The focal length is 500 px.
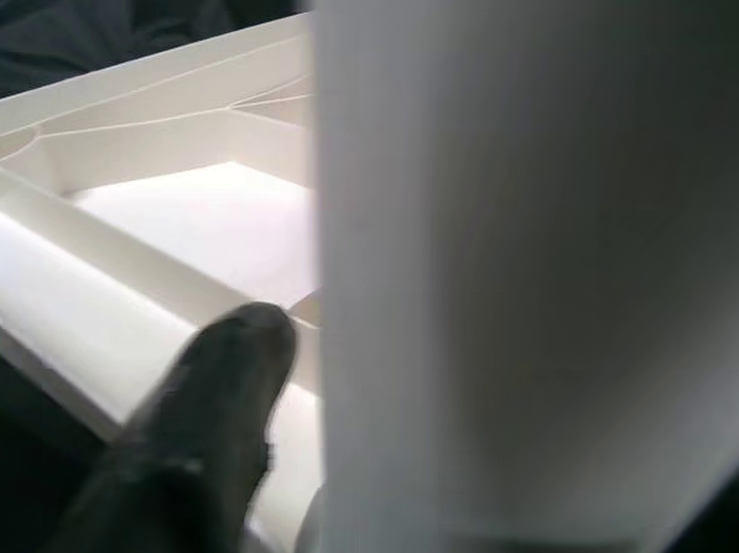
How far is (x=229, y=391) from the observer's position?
0.238 feet

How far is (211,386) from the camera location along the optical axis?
0.236 ft

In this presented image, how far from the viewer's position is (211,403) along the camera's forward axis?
70 mm

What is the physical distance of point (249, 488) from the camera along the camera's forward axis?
7.3 cm
